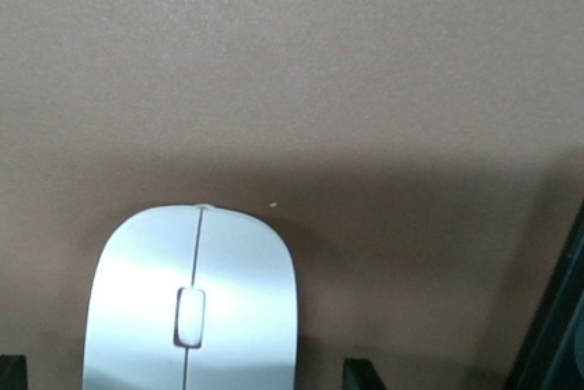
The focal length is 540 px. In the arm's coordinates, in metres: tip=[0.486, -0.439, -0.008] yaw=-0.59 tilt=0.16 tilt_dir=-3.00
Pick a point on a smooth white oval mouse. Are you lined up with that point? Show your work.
Smooth white oval mouse: pixel (192, 349)
Spot straight below the gripper: (186, 370)
Offset right in the picture ≈ 0.006 m
Offset up in the picture ≈ 0.017 m
Picture right, in the arm's axes = (cos(yaw), sin(yaw)) = (cos(-0.59), sin(-0.59)) = (0.831, -0.556)
Picture up, in the arm's axes = (-sin(yaw), cos(yaw)) = (0.556, 0.831)
Move = offset right × picture right + offset up × picture up = 0.006 × (0.831, -0.556) + 0.017 × (0.556, 0.831) = (0.014, 0.011) m
Goal = tip + move = (0.486, -0.439) + (0.014, 0.011) = (0.500, -0.428) m
Distance to move = √(0.014² + 0.011²) = 0.018 m
Lined up (within 0.02 m)? 0.018 < 0.02, so yes
